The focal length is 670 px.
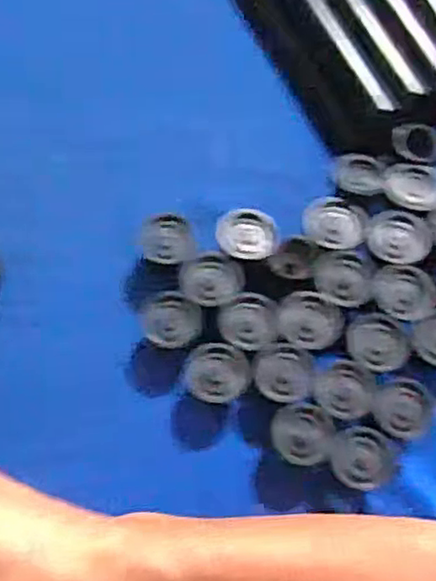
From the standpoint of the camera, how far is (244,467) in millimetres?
410

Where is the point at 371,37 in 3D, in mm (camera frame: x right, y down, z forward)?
(102, -169, 457)

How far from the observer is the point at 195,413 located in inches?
16.52

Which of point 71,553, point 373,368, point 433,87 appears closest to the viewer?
point 71,553

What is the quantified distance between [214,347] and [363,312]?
9.4 cm

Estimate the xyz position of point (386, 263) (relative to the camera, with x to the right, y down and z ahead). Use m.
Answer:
(0.105, -0.016, 0.422)

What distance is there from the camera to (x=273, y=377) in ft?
1.310

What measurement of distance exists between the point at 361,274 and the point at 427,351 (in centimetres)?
6.1

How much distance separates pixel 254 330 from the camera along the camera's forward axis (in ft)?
1.336

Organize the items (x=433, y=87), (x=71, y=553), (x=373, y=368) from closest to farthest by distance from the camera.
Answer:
(x=71, y=553) < (x=373, y=368) < (x=433, y=87)

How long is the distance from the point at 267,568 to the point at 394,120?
0.948 feet

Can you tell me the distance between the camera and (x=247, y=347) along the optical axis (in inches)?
15.87

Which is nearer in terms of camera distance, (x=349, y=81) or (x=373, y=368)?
(x=373, y=368)

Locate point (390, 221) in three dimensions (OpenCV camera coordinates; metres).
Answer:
(0.109, -0.044, 0.430)

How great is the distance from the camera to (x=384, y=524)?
1.158 feet

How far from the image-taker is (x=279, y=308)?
16.25 inches

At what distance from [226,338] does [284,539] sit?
0.120 meters

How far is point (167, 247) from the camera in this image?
425 mm

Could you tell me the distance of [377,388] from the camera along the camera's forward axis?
0.400 metres

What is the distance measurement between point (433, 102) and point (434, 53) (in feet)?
0.117

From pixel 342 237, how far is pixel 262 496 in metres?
0.168

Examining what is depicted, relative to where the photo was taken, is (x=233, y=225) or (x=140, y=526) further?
(x=233, y=225)

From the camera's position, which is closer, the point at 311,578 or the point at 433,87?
the point at 311,578
